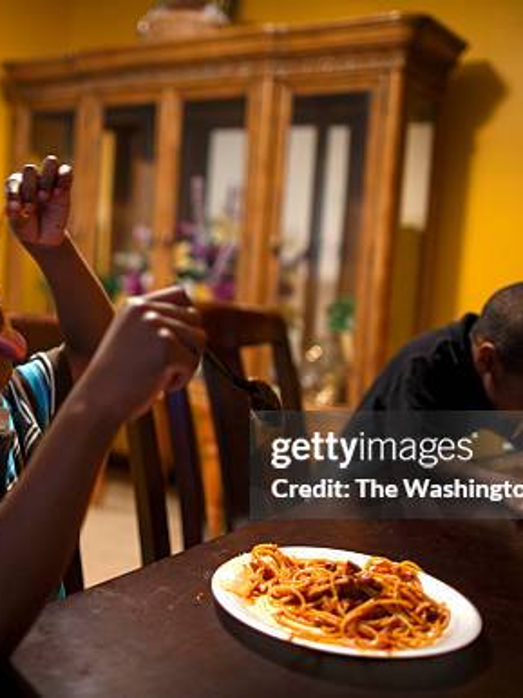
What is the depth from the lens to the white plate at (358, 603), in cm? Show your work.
Edges: (211, 581), (482, 625)
Physical size across the view ≈ 21.9 cm
Apparent size = √((482 - 211)² + (625 - 581)²) = 275 px
Focal length ≈ 850 px
Depth = focal length × physical size / apparent size = 850 × 21.9 / 275 = 67.7 cm
